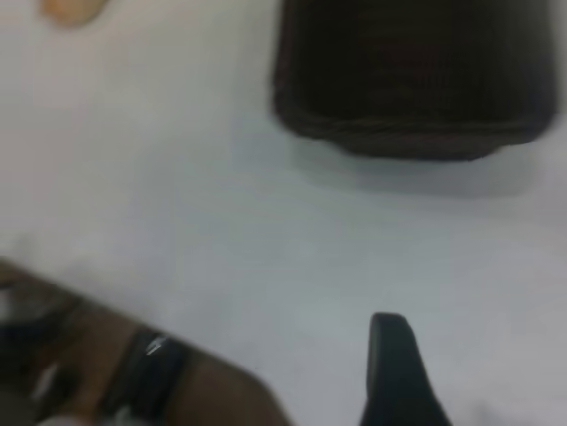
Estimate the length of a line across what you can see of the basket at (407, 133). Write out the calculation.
Real span ≈ 18.7 cm
Edge pixels: (272, 80), (556, 80)
Span in the image = 556 − 272 = 284 px
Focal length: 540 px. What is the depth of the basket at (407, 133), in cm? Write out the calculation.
Depth = focal length × real span ÷ span in the image = 540 × 18.7 ÷ 284 = 35.6 cm
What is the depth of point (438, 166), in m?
0.450
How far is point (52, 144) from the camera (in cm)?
53.7
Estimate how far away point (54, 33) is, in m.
0.587
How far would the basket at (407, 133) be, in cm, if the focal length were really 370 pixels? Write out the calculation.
Depth = focal length × real span ÷ span in the image = 370 × 18.7 ÷ 284 = 24.4 cm
